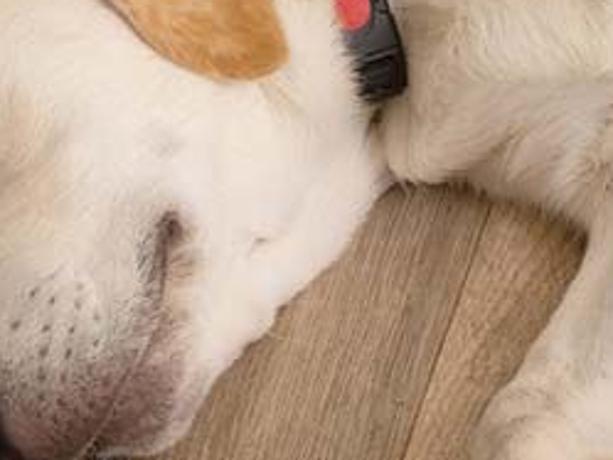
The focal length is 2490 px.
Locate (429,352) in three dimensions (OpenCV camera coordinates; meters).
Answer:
(0.12, 0.12, 2.40)

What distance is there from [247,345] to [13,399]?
0.97 feet

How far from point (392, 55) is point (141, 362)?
0.40m

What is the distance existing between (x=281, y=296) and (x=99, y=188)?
268mm

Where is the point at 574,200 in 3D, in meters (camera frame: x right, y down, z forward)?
(0.26, -0.03, 2.43)

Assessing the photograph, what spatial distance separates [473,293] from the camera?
245cm

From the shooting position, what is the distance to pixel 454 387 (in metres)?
2.36

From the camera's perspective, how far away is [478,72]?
2.38 m

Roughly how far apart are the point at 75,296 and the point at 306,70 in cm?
34

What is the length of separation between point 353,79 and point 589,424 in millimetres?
460

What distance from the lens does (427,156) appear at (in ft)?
8.15

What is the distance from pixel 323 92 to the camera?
2410 mm

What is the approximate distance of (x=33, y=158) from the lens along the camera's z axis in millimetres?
2274

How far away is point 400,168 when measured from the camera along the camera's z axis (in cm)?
251

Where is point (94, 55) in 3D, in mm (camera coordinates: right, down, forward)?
(-195, -161, 2295)

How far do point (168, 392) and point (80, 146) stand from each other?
0.24 metres

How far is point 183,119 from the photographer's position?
231cm

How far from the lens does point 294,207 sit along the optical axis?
7.98 ft
